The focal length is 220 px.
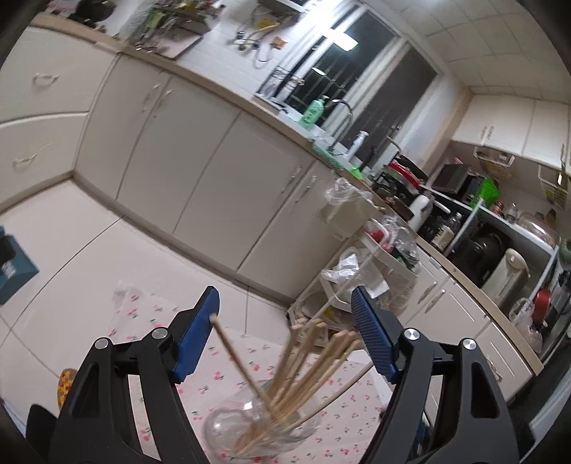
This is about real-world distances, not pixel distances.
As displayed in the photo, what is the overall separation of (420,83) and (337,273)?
1.844 m

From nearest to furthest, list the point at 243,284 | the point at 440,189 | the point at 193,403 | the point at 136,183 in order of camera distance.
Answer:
1. the point at 193,403
2. the point at 136,183
3. the point at 243,284
4. the point at 440,189

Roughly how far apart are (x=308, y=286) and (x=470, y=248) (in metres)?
0.974

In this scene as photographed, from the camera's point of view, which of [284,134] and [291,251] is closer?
[284,134]

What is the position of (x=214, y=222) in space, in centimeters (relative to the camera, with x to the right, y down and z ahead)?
(-32.5, -4.4, 99.9)

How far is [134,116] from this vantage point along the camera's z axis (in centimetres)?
72.9

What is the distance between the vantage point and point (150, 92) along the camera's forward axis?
0.694 m

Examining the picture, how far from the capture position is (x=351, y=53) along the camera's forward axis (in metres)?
1.246

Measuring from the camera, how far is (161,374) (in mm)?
52

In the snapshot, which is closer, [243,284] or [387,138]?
[243,284]

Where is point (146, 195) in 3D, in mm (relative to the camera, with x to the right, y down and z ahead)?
(-661, -180, 904)

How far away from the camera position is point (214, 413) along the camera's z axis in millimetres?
191

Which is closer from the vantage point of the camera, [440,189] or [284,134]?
[284,134]

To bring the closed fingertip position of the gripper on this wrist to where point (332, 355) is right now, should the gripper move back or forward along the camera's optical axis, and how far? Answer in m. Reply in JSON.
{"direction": "forward", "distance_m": 0.042}

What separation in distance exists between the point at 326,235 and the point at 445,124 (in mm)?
1532

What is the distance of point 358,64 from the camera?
129.4cm

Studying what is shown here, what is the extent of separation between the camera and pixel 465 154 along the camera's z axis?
4.046 feet

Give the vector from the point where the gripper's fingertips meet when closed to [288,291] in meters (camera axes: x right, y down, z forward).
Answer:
(0.024, 0.287, 1.054)

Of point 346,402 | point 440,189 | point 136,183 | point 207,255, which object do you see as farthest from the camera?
point 440,189

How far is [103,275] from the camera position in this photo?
628 millimetres

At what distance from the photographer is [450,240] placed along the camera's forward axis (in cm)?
100.7

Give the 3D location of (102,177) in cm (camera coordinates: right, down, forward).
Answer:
(-93.6, -28.5, 82.6)

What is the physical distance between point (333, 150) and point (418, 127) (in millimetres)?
863

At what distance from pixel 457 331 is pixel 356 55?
1.927m

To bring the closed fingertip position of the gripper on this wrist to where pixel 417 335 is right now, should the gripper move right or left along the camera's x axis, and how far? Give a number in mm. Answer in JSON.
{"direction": "right", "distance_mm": 53}

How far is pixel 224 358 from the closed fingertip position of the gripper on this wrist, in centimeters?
22.9

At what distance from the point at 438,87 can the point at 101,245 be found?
2.654 metres
